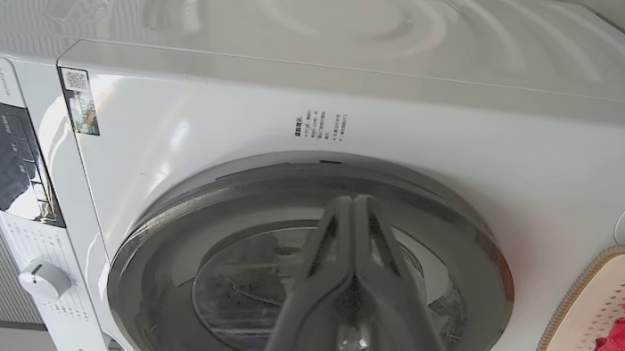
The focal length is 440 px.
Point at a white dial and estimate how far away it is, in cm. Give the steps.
Location: (45, 281)
Endpoints: (28, 265), (59, 296)
Size in pixels = √((59 − 28)² + (296 − 265)²) = 44 px
Physical size ≈ 5.4 cm
Distance = focal length × physical size / size in pixels = 440 × 5.4 / 44 = 54.0 cm
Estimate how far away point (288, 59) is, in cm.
43.6
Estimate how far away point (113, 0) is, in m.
0.510
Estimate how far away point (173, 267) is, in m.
0.485
